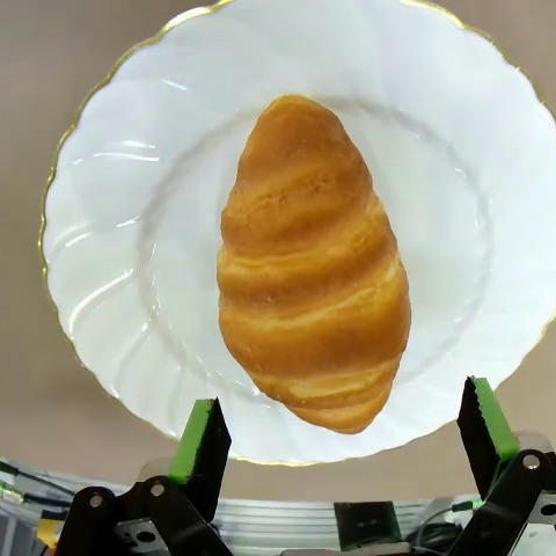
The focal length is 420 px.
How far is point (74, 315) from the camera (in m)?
0.16
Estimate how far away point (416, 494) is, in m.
0.30
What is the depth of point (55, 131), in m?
0.13
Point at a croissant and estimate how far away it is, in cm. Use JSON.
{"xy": [313, 278], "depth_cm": 12.8}
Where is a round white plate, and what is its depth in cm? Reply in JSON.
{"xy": [454, 133], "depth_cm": 13.7}
